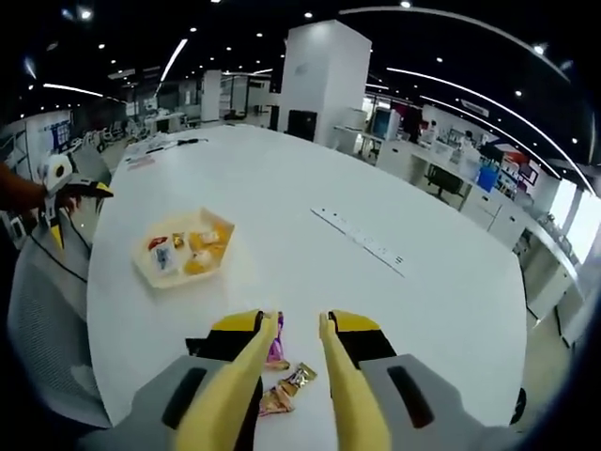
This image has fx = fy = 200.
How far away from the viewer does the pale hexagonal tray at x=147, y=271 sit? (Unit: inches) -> 11.0 in
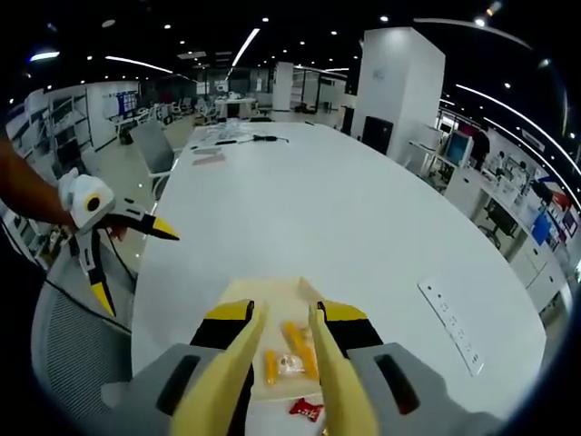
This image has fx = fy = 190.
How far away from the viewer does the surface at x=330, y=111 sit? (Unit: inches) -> 230.5 in
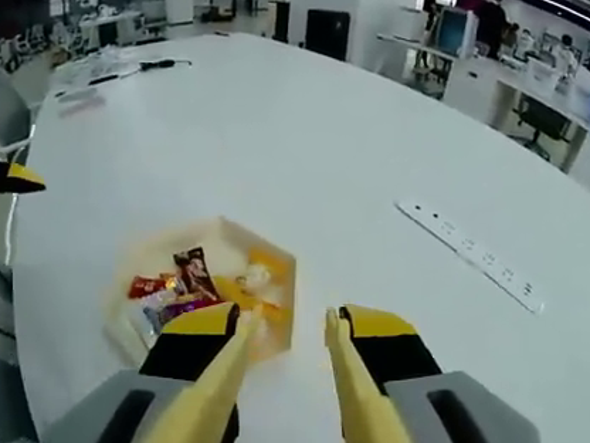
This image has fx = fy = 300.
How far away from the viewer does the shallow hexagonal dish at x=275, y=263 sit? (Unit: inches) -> 13.3 in
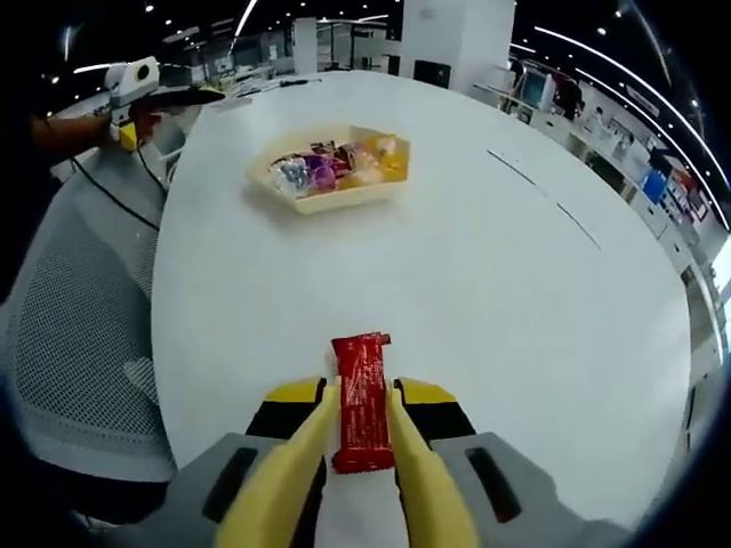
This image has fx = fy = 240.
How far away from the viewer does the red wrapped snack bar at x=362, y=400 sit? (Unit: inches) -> 4.7 in
